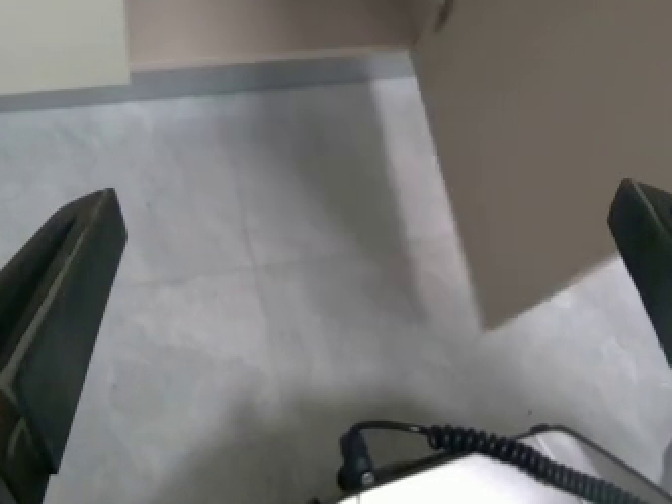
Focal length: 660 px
how far is pixel (x=379, y=300) from pixel (x=411, y=381) in real life
In centimeters, please. Answer in a sentence. The actual distance between pixel (x=411, y=381) and pixel (x=379, y=300) is close to 11.0 cm.
Check which of pixel (x=223, y=205) and pixel (x=41, y=249) is farther from the camera. Answer in a sentence. Ranking pixel (x=223, y=205) and pixel (x=41, y=249) by depth, the farther comes out as pixel (x=223, y=205).
Estimate the distance between the camera and pixel (x=411, y=381). In centimeters, please. Answer in a sentence. Measured from the camera, pixel (x=411, y=381) is 83.7 cm away.
Is distance camera to pixel (x=379, y=300) smaller than 40 cm? (Y/N) N.
Estimate, in the real 3D scene, the distance from pixel (x=41, y=249) to pixel (x=223, y=205). In centimeters, please. Answer in a sentence. Taking depth into account, pixel (x=41, y=249) and pixel (x=223, y=205) are 72.1 cm apart.
